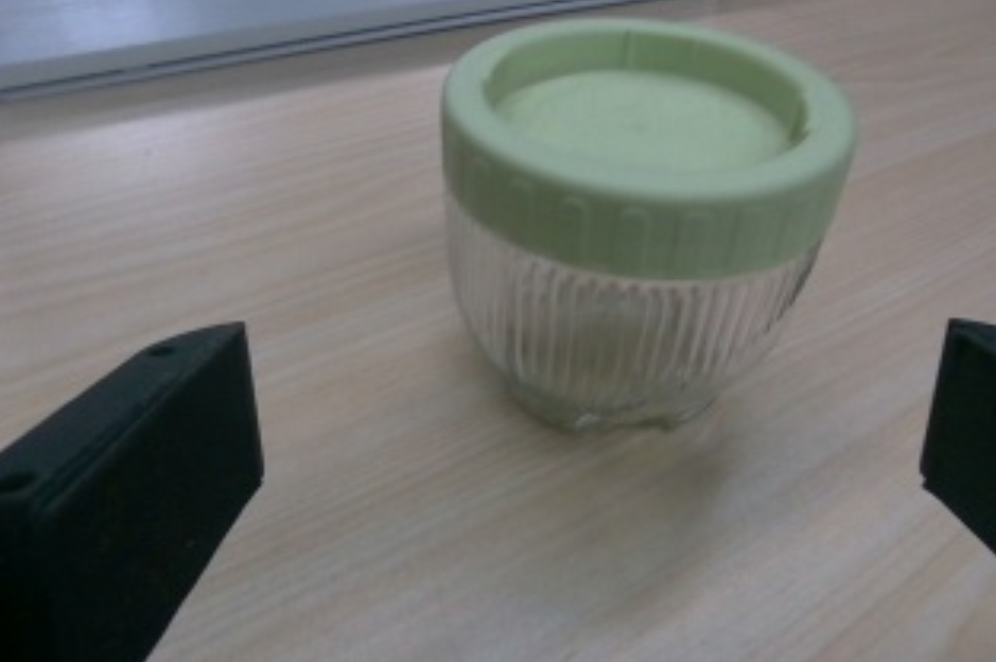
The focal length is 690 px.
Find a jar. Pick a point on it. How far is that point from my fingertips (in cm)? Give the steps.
Where the fingertips would meet: at (593, 339), depth ≈ 11.4 cm
Jar: at (650, 138), depth ≈ 13.9 cm
Forward = object depth - fingertip depth = 13.9 - 11.4 = 2.5 cm
Right of the fingertips ≈ 1.4 cm
Down from the fingertips ≈ -3.9 cm
Straight-line distance = √(forward² + right² + down²) = √(2.5² + 1.4² + (-3.9)²) = 4.8 cm
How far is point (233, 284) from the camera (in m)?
0.19
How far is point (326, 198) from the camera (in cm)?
23.1
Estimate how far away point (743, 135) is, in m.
0.14
